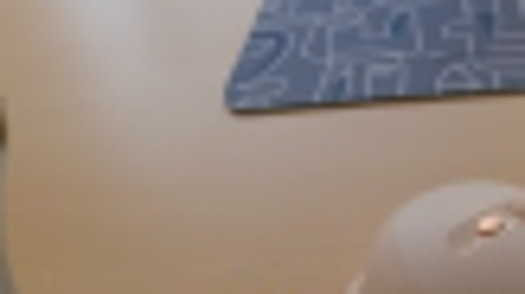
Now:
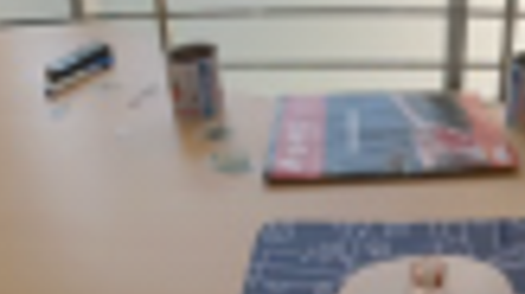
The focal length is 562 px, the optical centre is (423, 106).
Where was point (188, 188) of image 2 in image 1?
out of view
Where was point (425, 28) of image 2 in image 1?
out of view
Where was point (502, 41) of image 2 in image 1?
out of view
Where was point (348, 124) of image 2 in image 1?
out of view
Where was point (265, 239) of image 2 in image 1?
out of view
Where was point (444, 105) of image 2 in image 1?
out of view
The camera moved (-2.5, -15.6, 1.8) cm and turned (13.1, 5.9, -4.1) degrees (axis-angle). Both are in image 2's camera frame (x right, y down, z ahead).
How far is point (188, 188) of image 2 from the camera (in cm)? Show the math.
Match in image 1: out of view, so can't triangulate
Depth by eye ≈ 56.3 cm
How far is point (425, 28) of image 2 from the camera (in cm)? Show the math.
Match in image 1: out of view, so can't triangulate
Depth by eye ≈ 214.9 cm
